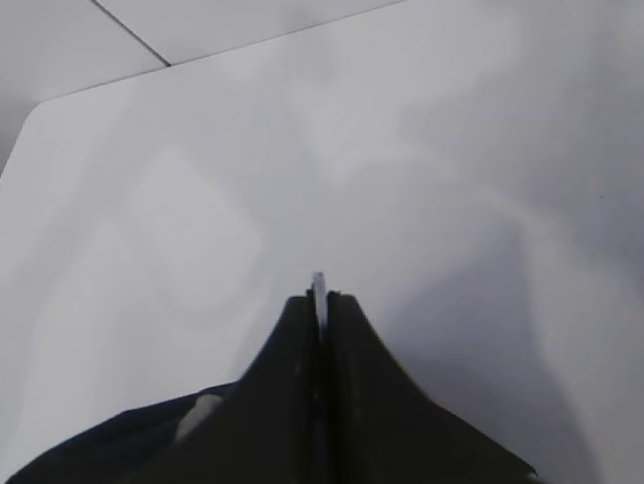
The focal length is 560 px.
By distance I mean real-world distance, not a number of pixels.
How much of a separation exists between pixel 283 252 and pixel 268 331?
5.8 centimetres

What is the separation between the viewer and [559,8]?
36.6 centimetres

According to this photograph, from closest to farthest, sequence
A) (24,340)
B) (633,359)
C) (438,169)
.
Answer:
(633,359) → (438,169) → (24,340)

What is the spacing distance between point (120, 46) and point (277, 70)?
170mm

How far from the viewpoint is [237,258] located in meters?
0.427

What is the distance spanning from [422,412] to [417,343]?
0.868 ft

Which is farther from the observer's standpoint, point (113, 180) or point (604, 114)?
point (113, 180)

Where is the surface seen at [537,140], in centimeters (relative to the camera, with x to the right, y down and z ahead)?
(13.2, -6.2, 34.2)

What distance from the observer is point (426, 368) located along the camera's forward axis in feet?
1.071

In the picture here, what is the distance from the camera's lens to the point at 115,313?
46.9 centimetres

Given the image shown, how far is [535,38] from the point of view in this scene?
367mm

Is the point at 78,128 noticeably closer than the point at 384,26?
No

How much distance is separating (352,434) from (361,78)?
0.391 m

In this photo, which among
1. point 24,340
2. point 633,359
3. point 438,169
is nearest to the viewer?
point 633,359

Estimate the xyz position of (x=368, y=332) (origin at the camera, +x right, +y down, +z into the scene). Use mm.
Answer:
(8, 16, 98)

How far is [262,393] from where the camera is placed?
3.18 inches

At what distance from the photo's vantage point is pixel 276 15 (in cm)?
46.9

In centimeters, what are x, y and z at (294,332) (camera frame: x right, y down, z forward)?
(-0.5, 1.6, 9.8)

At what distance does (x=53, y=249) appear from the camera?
1.798ft

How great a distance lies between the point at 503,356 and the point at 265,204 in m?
0.211

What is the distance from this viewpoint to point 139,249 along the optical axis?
0.485 meters

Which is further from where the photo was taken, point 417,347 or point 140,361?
point 140,361

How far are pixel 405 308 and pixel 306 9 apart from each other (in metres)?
0.268
